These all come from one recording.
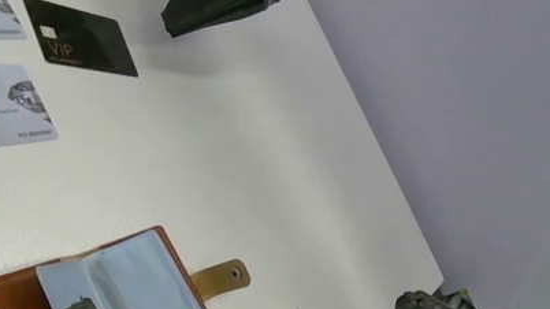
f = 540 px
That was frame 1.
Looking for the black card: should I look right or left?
left
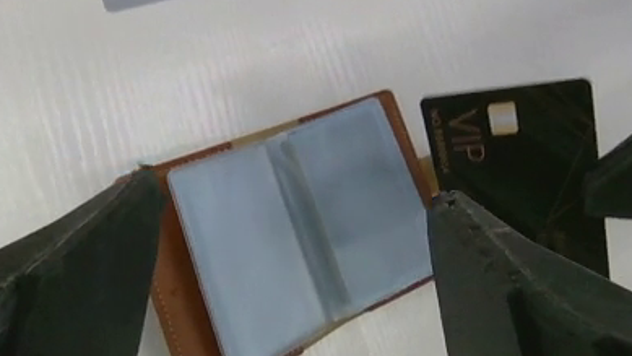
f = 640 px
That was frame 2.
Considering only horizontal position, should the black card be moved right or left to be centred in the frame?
left
